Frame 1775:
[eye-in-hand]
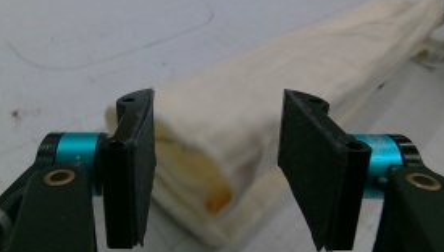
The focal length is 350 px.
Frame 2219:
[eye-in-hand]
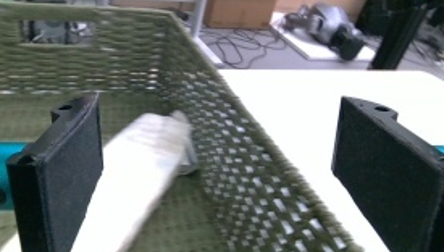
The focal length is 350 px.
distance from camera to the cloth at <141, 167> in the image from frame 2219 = 31.6 cm.
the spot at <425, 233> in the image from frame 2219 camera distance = 7.5 cm.
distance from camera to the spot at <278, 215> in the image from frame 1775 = 15.8 cm.
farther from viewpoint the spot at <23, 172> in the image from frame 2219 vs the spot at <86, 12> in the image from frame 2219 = The spot at <86, 12> in the image from frame 2219.
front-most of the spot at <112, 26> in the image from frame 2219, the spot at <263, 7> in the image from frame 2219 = The spot at <112, 26> in the image from frame 2219.
